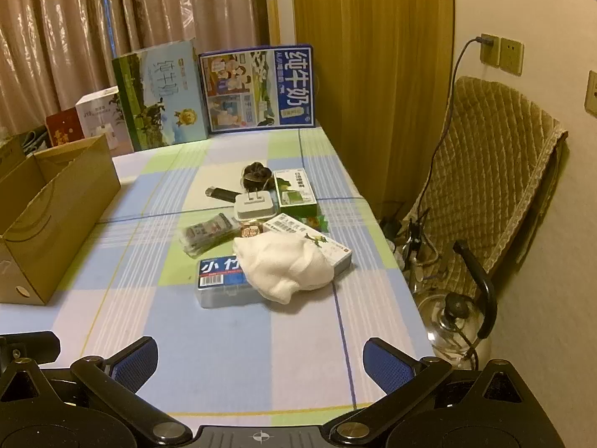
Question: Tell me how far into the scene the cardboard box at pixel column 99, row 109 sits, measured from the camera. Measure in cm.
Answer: 66.5 cm

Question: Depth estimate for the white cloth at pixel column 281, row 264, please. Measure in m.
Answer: 0.326 m

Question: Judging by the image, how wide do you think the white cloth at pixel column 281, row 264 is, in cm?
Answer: 8.4 cm

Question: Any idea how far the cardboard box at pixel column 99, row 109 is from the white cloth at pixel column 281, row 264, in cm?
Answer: 68.7 cm

